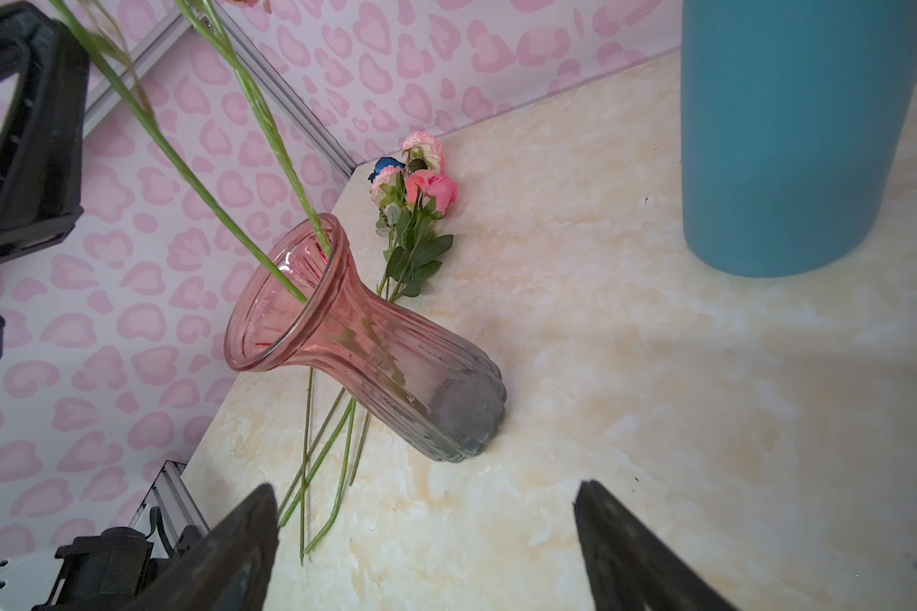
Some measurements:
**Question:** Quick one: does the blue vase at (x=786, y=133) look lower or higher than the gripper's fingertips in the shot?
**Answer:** Higher

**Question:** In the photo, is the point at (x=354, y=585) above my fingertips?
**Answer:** No

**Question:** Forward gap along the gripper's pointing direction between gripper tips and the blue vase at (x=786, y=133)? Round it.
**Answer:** 12 cm

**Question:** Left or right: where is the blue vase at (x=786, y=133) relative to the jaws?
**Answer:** Right

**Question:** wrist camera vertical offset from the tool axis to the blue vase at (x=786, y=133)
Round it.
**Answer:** 8 cm up

